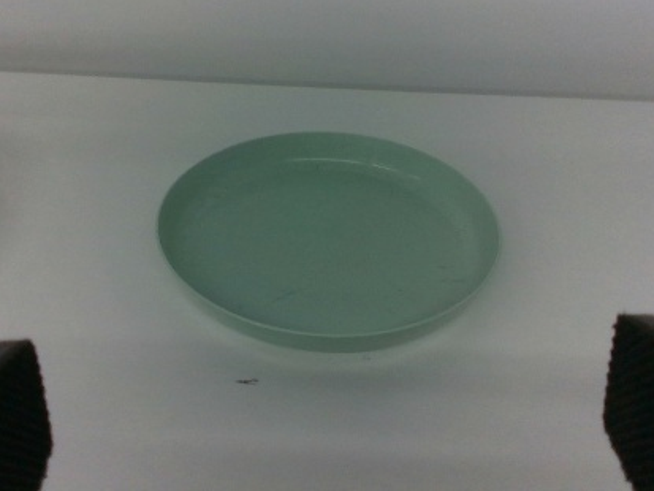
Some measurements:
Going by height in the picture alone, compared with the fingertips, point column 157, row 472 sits lower.
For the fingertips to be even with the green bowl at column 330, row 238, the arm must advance 28.3cm.
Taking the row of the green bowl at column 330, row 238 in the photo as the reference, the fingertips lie below it.
